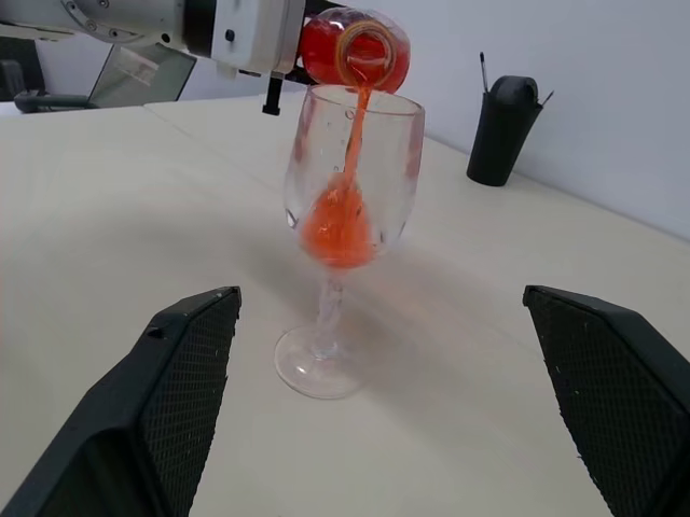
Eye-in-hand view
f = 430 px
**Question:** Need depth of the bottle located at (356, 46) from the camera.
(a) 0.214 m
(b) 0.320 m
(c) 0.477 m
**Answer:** (a) 0.214 m

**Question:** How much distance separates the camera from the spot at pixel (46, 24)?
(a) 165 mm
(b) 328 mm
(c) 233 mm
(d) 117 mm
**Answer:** (c) 233 mm

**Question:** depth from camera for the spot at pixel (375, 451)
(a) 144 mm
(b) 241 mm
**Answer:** (b) 241 mm

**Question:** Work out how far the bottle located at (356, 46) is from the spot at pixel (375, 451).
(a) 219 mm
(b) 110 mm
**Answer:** (a) 219 mm

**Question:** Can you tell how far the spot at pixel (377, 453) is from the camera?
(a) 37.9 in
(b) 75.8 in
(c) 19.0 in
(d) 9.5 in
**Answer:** (d) 9.5 in

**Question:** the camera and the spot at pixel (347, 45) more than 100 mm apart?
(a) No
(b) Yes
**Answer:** (b) Yes

